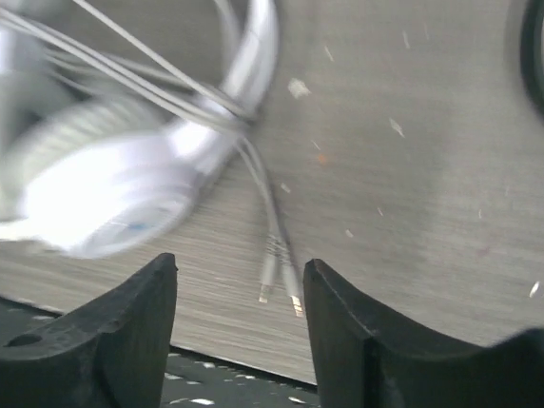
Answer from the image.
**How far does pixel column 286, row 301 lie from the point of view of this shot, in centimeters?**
27.5 centimeters

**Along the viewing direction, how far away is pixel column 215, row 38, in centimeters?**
26.7 centimeters

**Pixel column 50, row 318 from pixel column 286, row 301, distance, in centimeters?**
19.0 centimeters

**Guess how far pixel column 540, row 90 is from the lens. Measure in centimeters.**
23.6 centimeters

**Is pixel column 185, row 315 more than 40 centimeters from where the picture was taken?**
No

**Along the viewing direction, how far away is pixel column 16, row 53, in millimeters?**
244 millimeters

